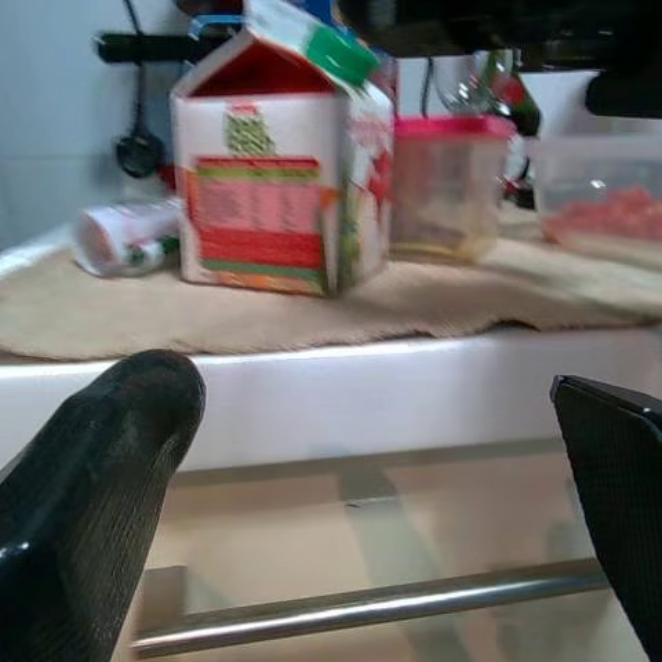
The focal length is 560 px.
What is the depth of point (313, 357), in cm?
16.2
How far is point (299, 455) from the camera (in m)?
0.171
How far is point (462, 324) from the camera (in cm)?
17.8
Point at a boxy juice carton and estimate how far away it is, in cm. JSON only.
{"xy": [284, 130], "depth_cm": 19.3}
